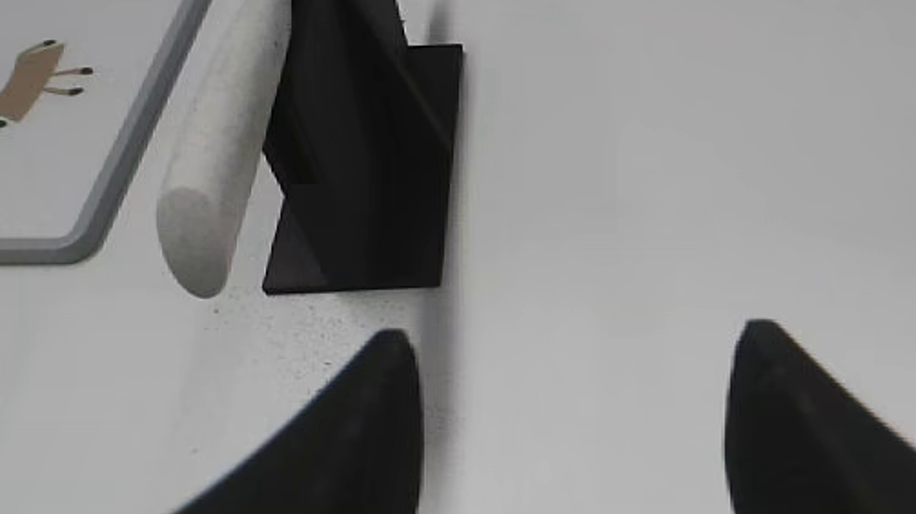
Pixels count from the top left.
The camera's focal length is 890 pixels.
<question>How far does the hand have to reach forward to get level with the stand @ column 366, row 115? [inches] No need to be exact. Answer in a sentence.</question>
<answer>Measured along the approach axis, the fingertips are short of the stand @ column 366, row 115 by 11 inches.</answer>
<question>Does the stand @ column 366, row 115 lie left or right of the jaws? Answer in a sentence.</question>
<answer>Relative to the gripper, the stand @ column 366, row 115 is on the left.</answer>
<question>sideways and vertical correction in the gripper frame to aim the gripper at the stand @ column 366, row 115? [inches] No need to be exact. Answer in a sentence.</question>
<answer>To center the stand @ column 366, row 115 on the tool axis, the gripper moves 3 inches to the left and 2 inches down.</answer>
